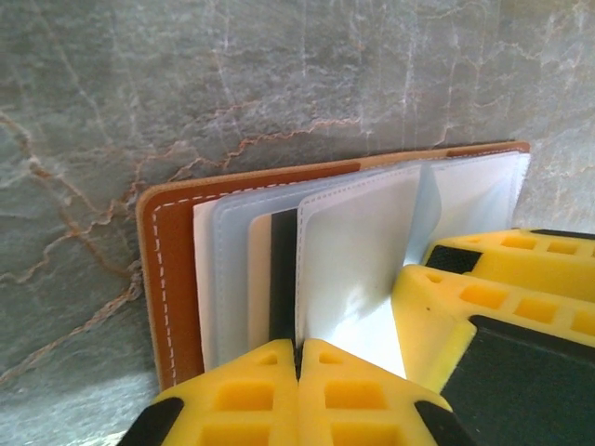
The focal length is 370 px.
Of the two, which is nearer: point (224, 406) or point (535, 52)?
point (224, 406)

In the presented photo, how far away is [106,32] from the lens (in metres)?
0.06

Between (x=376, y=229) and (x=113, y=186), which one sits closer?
(x=113, y=186)

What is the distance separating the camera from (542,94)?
0.15m

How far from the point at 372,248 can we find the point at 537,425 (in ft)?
0.18

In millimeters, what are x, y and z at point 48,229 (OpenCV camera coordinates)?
(-46, 1, 68)

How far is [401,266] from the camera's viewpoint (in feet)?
0.40

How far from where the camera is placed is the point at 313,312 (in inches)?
3.80

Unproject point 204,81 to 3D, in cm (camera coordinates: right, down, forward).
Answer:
(-1.8, -2.9, 7.4)

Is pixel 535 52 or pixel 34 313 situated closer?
pixel 34 313

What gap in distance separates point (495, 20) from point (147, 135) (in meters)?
0.12

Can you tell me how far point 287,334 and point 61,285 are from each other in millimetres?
53

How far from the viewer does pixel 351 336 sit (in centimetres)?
11.4

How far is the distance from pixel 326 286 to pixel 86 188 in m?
0.06

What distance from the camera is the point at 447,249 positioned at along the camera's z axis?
5.06 inches

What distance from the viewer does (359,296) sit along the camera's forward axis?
0.358 ft

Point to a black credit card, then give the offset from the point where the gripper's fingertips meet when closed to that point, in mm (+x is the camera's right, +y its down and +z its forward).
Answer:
(284, 269), offset (-3, -24, -7)

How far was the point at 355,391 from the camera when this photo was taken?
7.1 cm
